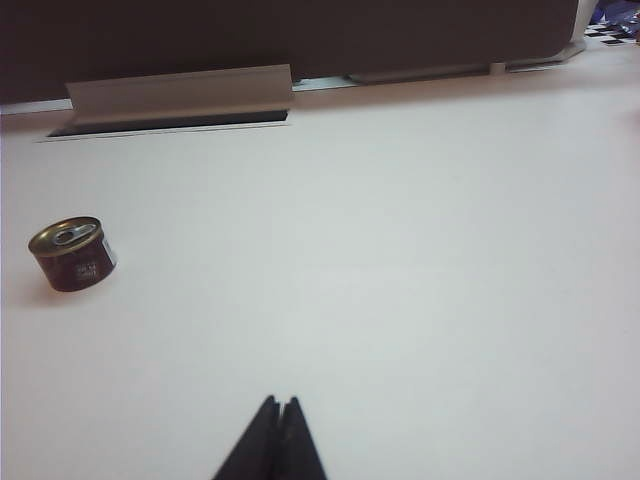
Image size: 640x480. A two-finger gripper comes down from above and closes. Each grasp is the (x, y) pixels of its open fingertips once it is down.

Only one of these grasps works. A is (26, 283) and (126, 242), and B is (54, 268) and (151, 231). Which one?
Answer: A

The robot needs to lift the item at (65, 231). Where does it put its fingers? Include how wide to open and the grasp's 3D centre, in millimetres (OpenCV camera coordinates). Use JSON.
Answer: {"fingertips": [[30, 283], [125, 244]], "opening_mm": 76, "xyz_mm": [-204, 21, 379]}

